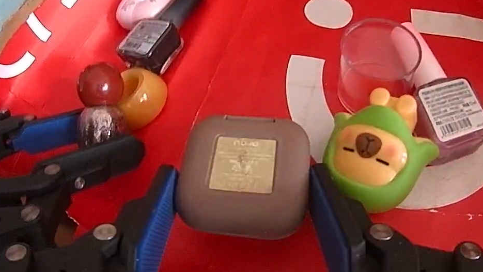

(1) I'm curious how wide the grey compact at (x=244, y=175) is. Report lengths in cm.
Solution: approx. 4.6 cm
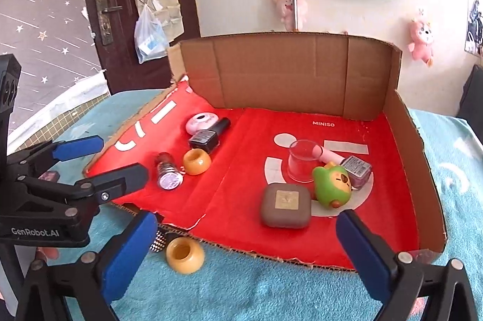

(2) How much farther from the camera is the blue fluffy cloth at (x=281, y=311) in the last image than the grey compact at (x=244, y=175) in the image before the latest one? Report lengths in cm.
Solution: 3.1 cm
